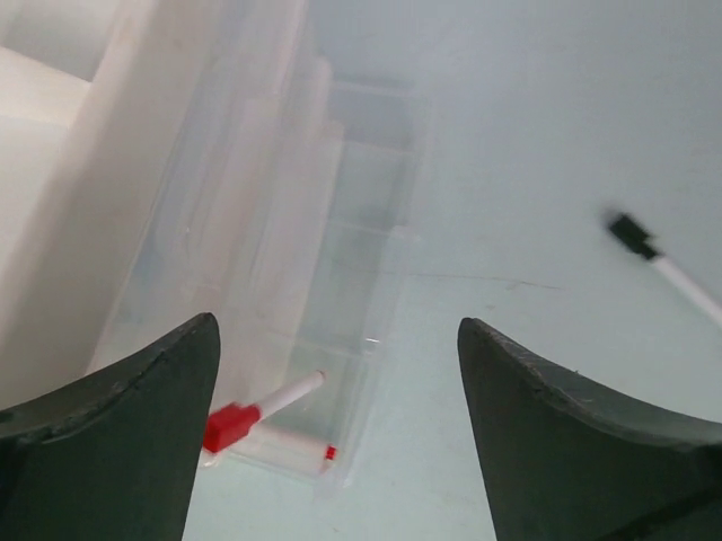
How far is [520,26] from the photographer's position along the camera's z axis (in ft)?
1.191

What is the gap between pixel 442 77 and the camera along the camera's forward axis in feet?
1.172

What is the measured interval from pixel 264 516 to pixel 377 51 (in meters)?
0.332

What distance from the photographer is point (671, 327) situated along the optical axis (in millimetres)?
296

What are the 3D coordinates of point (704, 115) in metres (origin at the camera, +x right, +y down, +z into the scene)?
(0.230, -0.104, 0.332)

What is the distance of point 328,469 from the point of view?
0.289 m

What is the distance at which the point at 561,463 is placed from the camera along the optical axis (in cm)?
8.2

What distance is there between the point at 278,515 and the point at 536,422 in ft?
0.788

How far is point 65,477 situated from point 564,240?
308 mm

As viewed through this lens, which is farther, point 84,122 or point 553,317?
point 553,317

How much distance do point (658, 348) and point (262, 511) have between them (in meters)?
0.255

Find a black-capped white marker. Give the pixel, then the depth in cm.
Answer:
[684,282], 29.8 cm

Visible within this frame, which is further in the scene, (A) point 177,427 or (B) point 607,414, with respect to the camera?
(A) point 177,427

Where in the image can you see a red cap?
(261, 411)

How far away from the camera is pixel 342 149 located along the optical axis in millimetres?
349

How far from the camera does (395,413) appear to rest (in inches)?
11.64

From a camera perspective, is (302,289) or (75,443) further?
(302,289)

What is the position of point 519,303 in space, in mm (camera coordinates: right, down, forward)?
(99, 21, 308)

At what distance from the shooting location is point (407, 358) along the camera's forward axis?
30.4 cm
